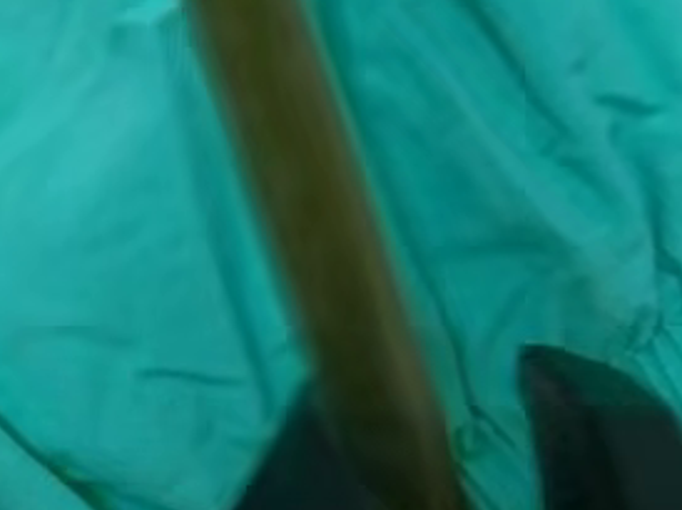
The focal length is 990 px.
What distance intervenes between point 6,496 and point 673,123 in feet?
0.275

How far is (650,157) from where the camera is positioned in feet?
0.358

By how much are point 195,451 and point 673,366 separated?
0.054 meters

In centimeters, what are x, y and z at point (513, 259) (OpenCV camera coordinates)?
(1.9, 0.1, 10.7)

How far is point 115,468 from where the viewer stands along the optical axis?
0.106 metres

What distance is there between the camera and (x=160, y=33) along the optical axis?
0.105m

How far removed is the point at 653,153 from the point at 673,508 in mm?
51

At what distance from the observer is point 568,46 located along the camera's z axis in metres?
0.108

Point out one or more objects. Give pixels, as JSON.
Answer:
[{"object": "wire", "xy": [292, 190]}]

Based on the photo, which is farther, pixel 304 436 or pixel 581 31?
pixel 581 31

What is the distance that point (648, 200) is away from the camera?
0.109 m

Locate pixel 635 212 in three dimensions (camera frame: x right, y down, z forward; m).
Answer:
(0.033, -0.005, 0.108)

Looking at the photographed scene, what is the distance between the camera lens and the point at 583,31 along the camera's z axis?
0.108 metres

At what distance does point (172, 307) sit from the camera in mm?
105

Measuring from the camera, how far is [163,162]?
0.105m

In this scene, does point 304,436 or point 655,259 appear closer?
point 304,436

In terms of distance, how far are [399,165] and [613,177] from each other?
0.93 inches

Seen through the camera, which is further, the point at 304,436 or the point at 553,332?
the point at 553,332
